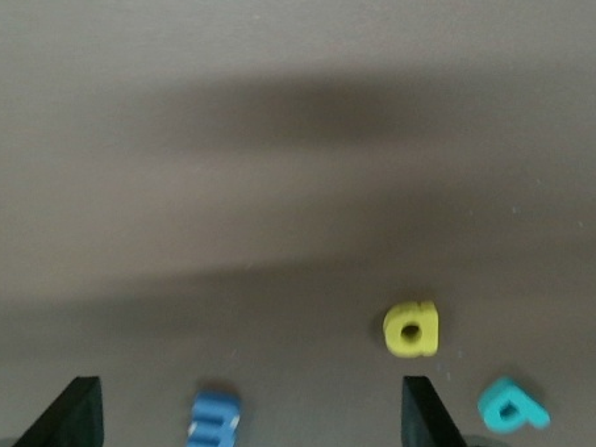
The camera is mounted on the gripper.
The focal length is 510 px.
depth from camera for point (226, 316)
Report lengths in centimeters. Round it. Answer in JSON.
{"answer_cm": 25}
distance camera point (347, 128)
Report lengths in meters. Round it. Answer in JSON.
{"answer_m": 0.22}
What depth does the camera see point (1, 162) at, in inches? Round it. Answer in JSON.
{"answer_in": 8}
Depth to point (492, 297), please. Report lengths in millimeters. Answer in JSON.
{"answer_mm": 247}
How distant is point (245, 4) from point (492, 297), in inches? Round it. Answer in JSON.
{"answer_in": 7}
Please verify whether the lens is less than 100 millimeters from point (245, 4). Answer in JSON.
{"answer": false}
